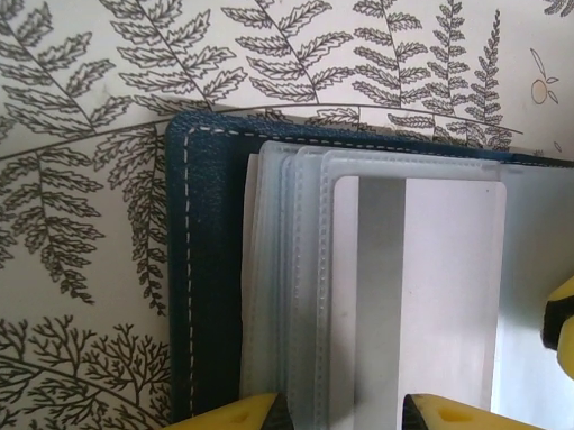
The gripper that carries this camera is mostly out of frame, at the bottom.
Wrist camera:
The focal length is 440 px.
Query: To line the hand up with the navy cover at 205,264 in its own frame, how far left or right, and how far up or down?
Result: left 0.027m, up 0.033m
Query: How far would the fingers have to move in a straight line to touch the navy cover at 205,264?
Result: 0.043m
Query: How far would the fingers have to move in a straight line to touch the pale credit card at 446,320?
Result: 0.036m
